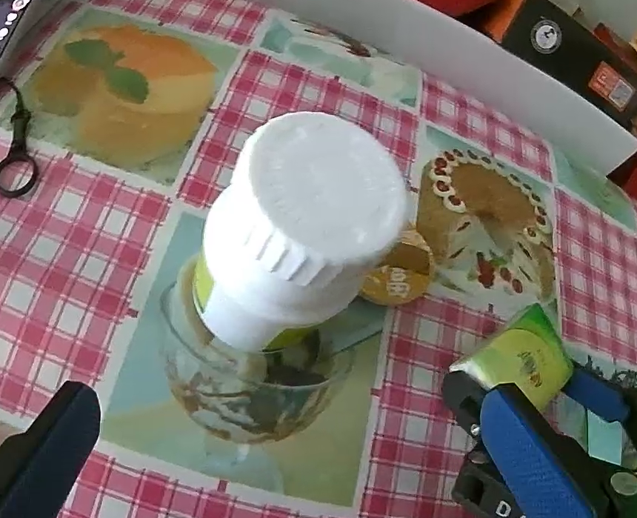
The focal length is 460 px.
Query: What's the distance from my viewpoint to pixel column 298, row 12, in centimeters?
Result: 35.0 centimeters
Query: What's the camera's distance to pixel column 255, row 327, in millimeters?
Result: 159 millimeters
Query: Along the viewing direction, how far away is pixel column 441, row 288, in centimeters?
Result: 24.9 centimeters
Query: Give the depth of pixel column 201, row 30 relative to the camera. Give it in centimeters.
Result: 27.1 centimeters
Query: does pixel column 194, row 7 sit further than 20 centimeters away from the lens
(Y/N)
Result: Y
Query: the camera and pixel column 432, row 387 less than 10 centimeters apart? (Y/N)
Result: N
